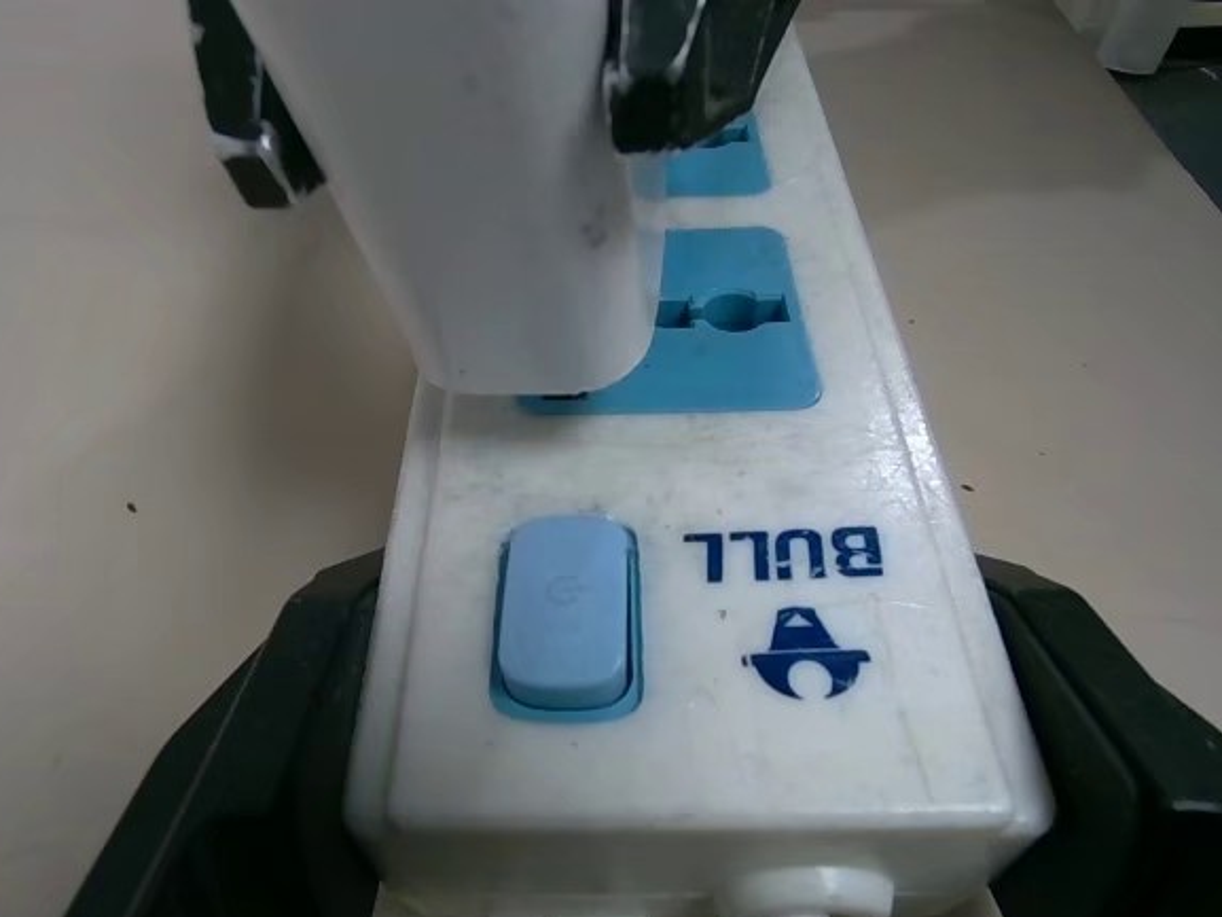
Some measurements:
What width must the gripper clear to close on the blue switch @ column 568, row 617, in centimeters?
~1.3 cm
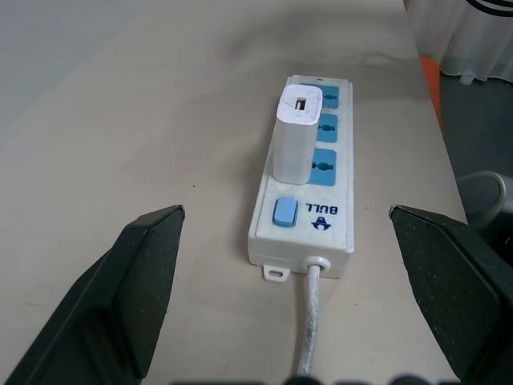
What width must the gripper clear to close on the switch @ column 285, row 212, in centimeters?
~1.3 cm
